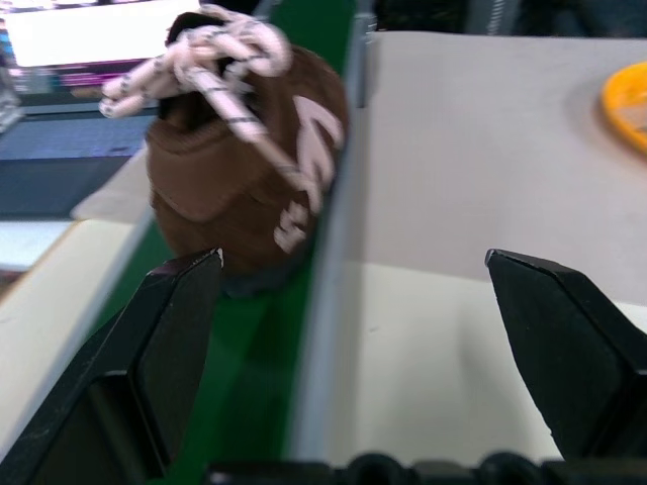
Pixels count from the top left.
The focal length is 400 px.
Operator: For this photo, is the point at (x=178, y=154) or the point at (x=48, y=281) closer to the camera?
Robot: The point at (x=178, y=154)
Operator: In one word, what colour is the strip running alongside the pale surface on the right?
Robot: Green
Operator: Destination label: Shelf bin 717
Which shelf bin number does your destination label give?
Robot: The label gives shelf bin 717.
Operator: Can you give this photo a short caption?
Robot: A brown shoe with pale laces rests on a green strip beyond the open black gripper jaws.
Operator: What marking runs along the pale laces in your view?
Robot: Small dark flecks
